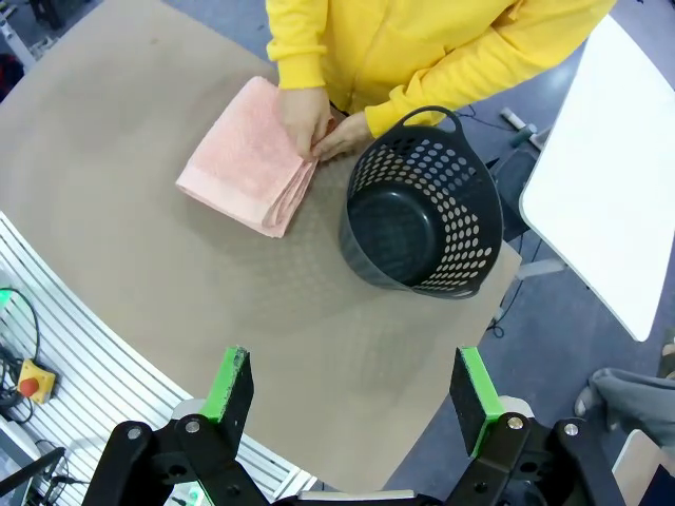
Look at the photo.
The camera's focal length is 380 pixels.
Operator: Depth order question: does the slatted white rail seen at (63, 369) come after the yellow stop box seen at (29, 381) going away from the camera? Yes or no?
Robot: yes
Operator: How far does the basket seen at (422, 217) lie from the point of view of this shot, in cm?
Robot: It's roughly 72.3 cm from the lens.
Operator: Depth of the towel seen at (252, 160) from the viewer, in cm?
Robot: Estimated at 62.2 cm.
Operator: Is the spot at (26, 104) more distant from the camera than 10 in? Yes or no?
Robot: yes
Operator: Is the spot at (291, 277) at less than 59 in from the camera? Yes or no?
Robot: yes
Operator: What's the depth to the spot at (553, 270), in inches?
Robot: It's roughly 43.7 in from the lens.
